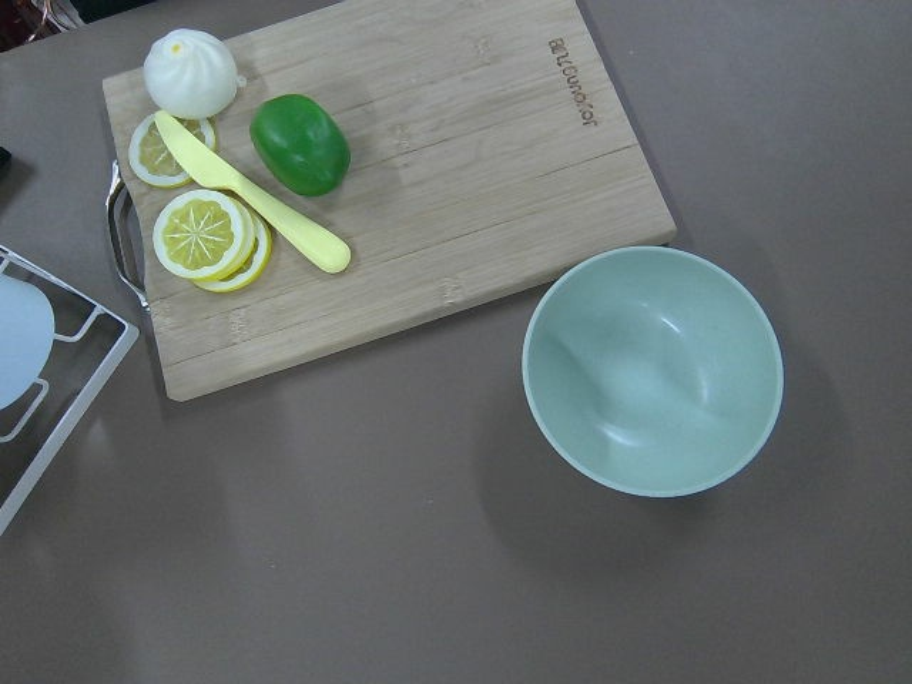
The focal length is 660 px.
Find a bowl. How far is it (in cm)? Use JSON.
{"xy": [653, 356], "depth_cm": 40.9}
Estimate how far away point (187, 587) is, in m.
0.392
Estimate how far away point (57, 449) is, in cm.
41.6
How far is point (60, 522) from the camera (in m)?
0.406
